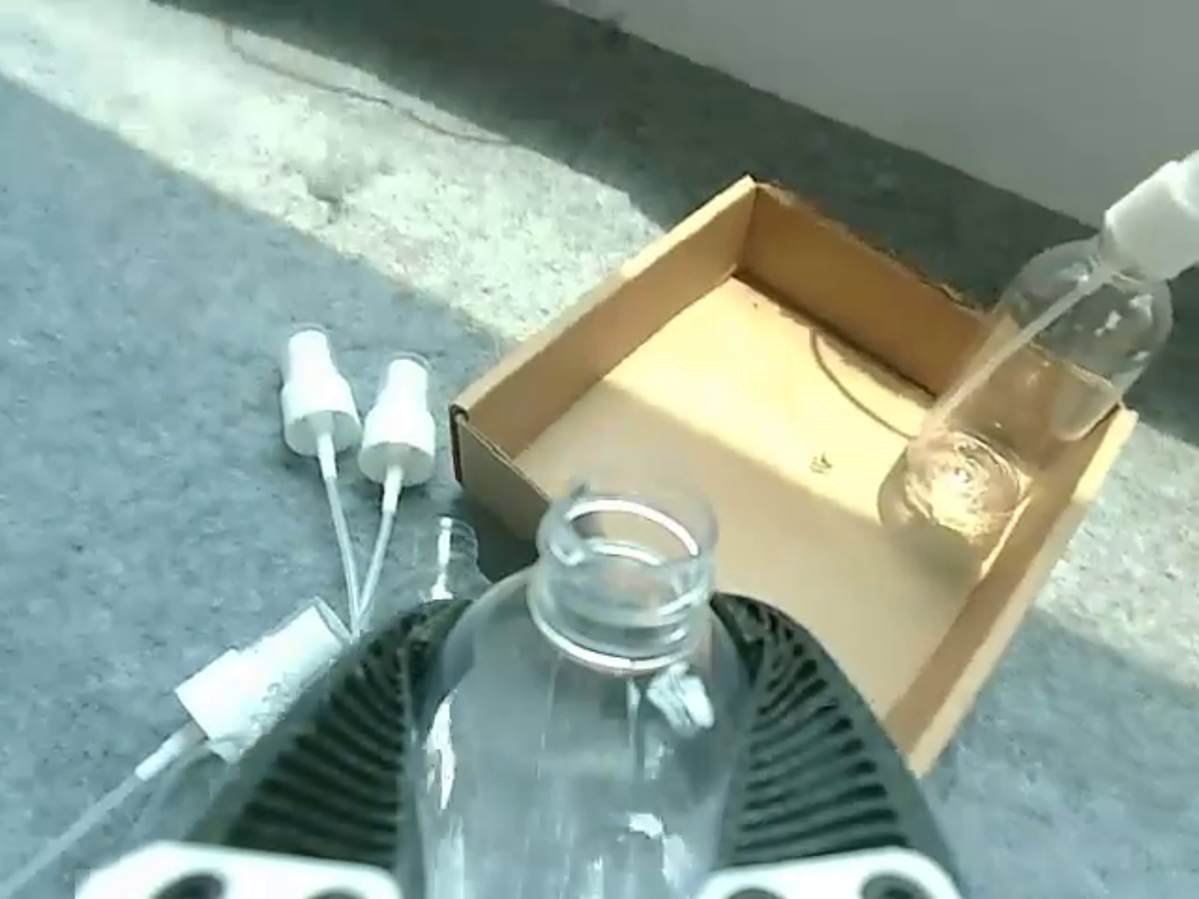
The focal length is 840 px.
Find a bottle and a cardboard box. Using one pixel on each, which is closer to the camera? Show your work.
Bottle: pixel (585, 692), depth ≈ 9.6 cm
Cardboard box: pixel (763, 354), depth ≈ 31.6 cm
Compare the depths: 9.6 < 31.6
Closer to the camera: bottle
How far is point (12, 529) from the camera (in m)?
0.252
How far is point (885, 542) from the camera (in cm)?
27.7
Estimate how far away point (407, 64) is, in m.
0.396
